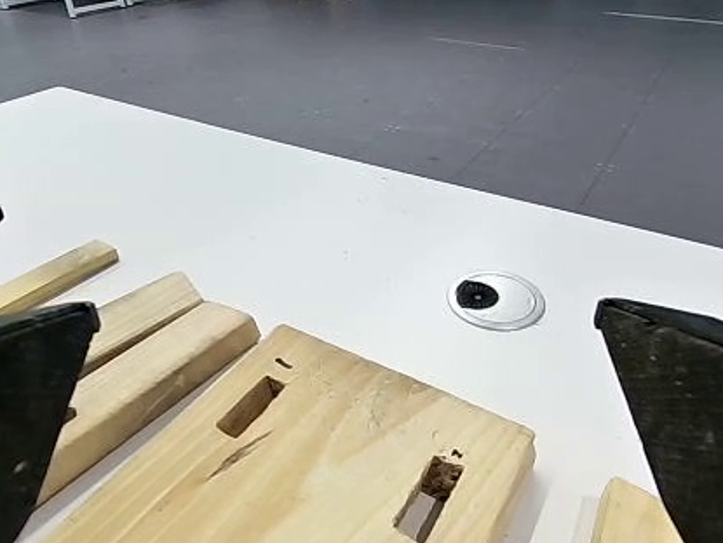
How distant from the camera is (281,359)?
25.6 centimetres

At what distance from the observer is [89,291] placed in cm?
34.9

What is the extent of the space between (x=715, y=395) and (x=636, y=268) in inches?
12.32

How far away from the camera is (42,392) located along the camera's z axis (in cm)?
7.6

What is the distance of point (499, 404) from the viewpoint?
0.26 meters

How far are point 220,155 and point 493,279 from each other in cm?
31.8

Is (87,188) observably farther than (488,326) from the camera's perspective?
Yes

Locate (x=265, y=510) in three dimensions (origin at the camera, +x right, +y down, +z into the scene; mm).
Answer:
(-35, 88, 191)

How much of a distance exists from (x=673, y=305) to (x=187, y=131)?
495 millimetres

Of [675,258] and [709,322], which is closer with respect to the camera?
[709,322]

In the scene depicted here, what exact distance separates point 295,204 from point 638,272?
257mm

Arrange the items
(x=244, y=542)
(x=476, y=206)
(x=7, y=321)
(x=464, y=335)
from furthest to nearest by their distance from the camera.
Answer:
(x=476, y=206) → (x=464, y=335) → (x=244, y=542) → (x=7, y=321)

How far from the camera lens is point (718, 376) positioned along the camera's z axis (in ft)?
0.23

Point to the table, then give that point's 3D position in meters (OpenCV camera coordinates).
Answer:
[263, 235], at (-0.075, -0.027, 0.404)

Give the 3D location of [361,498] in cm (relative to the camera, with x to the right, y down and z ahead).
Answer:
(0.0, 8.5, 19.4)

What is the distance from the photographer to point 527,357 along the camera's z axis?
11.45 inches

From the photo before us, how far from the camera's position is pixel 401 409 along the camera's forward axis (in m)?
0.23

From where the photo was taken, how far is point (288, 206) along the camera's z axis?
0.44m
